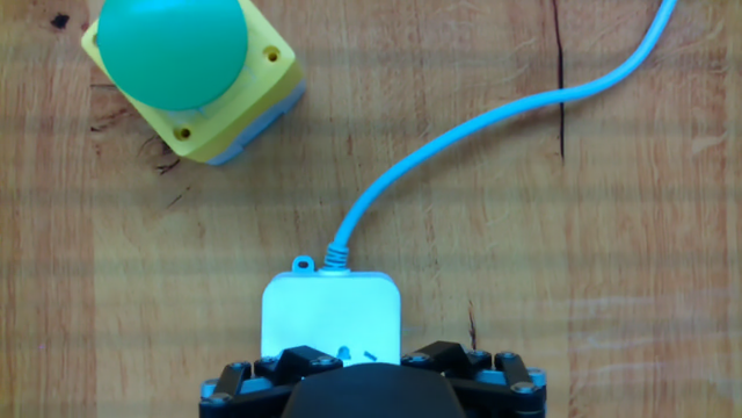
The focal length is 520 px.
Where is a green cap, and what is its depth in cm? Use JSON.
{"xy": [171, 41], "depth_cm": 21.4}
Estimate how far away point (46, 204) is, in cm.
29.4
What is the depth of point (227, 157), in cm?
28.9
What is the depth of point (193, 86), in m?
0.21
